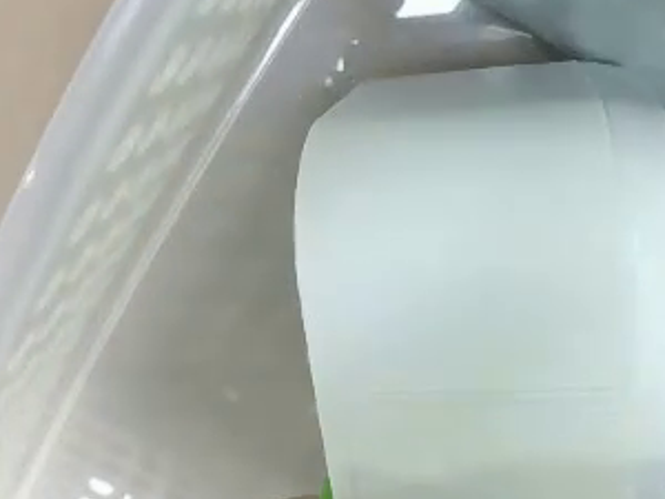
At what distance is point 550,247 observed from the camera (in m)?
0.090

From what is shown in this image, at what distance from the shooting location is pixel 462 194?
93mm

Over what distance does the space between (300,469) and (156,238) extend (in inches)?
2.62

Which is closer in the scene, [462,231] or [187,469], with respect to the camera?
[462,231]

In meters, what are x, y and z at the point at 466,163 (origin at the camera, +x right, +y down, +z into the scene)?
(0.016, -0.010, 0.093)

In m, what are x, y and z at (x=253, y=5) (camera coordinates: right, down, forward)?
(-0.014, -0.041, 0.131)

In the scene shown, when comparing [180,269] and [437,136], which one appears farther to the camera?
[180,269]

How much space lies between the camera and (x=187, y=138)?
0.157m

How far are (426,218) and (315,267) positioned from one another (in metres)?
0.015

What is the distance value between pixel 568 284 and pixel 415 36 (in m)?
0.083

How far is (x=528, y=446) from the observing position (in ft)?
0.319

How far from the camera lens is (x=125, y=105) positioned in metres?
0.097

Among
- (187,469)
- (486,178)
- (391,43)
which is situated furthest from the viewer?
(187,469)

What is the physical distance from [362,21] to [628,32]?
57mm

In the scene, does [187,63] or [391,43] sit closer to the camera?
[187,63]

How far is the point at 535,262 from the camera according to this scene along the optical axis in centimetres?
9.1

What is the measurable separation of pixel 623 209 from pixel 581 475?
3.5 centimetres

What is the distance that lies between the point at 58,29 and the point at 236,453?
10.6 cm

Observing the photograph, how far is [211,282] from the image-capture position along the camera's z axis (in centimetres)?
17.8

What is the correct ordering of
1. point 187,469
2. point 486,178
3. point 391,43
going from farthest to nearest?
point 187,469
point 391,43
point 486,178

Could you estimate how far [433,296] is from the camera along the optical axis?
9.5 centimetres

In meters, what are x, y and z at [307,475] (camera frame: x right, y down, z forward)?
(-0.007, 0.056, 0.194)

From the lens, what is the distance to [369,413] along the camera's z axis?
100 millimetres
